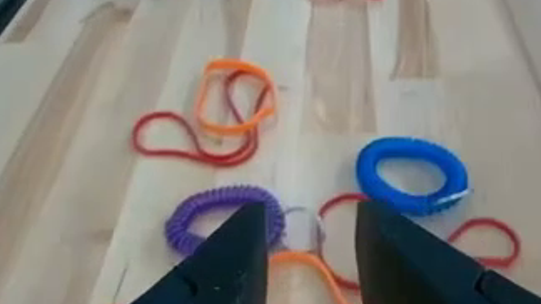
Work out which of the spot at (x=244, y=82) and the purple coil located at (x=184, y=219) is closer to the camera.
the purple coil located at (x=184, y=219)

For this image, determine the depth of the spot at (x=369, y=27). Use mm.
379 millimetres

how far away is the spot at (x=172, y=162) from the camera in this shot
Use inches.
11.9 inches

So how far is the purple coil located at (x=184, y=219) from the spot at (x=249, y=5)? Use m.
0.201 metres

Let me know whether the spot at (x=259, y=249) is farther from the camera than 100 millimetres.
no

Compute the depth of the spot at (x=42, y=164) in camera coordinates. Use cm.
30.7 centimetres

